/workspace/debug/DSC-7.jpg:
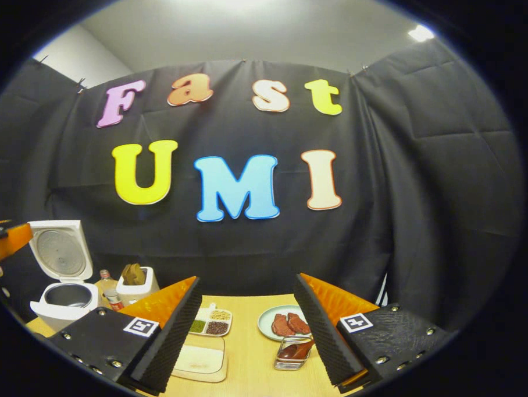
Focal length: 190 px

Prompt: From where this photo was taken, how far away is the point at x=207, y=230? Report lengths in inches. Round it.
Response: about 28 in

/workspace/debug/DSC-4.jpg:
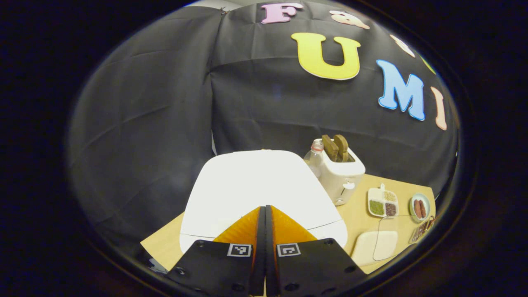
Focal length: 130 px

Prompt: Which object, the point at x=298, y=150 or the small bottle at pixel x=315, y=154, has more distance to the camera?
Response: the point at x=298, y=150

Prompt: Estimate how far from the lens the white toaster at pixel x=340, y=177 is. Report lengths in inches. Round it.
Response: about 13 in

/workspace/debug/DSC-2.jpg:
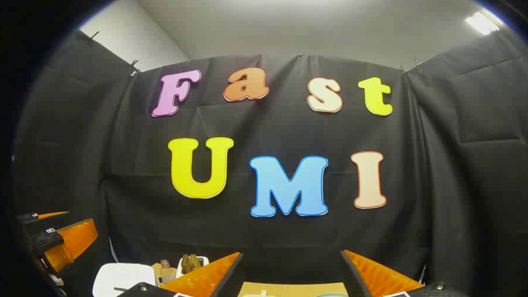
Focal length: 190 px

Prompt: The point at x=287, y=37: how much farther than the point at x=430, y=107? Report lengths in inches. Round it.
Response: about 42 in

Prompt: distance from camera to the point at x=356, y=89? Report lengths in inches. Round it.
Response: about 36 in

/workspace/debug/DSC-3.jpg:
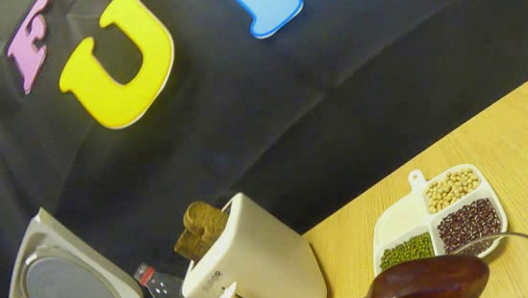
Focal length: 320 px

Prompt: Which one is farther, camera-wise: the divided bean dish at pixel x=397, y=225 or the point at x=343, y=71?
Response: the point at x=343, y=71

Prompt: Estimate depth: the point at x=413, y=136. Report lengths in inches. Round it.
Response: about 20 in

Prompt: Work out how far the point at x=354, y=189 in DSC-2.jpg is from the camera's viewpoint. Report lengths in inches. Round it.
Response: about 30 in

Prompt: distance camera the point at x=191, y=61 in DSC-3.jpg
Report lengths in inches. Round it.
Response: about 23 in

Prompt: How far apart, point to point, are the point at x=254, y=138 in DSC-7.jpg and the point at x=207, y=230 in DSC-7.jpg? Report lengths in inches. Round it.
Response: about 19 in

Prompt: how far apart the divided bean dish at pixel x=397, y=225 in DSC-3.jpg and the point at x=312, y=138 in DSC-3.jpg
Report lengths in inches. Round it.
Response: about 10 in

